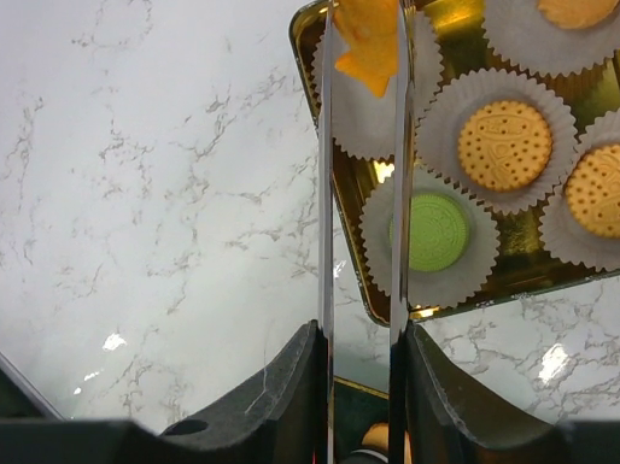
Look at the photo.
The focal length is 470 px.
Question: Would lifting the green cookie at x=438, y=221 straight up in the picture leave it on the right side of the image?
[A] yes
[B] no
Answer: [A] yes

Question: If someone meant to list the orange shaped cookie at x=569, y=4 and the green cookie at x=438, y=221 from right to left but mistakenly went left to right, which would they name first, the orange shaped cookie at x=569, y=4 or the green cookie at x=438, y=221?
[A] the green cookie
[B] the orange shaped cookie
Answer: [A] the green cookie

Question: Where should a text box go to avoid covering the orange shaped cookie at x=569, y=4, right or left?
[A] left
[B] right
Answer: [A] left

